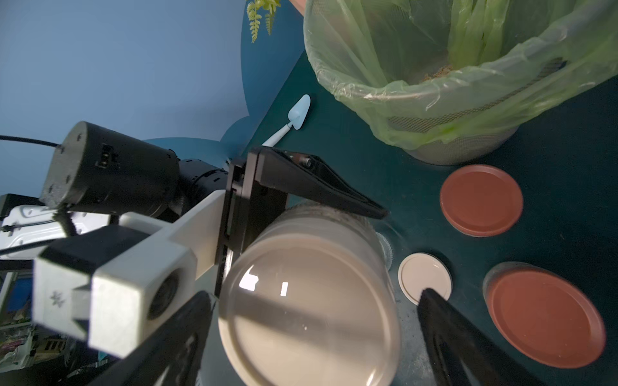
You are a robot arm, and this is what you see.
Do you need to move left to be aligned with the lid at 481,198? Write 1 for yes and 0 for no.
0
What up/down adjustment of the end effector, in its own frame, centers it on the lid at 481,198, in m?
The gripper should go 0.049 m down.
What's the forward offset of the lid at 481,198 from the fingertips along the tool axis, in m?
0.168 m in the pointing direction.
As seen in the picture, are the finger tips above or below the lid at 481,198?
In the picture, the finger tips are below the lid at 481,198.
